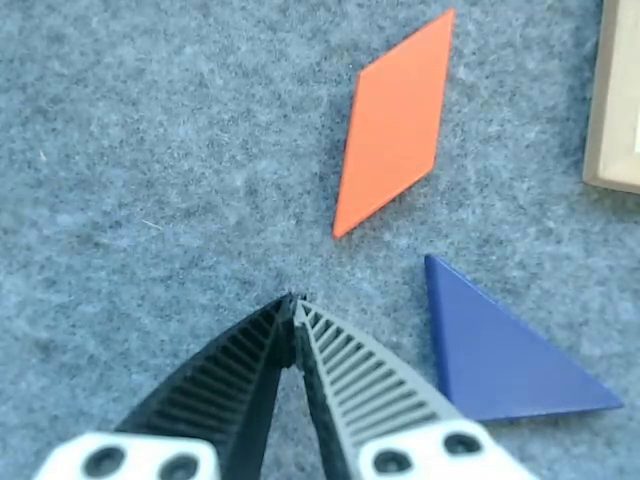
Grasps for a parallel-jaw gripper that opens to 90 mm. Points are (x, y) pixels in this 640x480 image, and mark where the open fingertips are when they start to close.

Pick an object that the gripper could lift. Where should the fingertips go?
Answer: [[433, 437], [545, 292]]

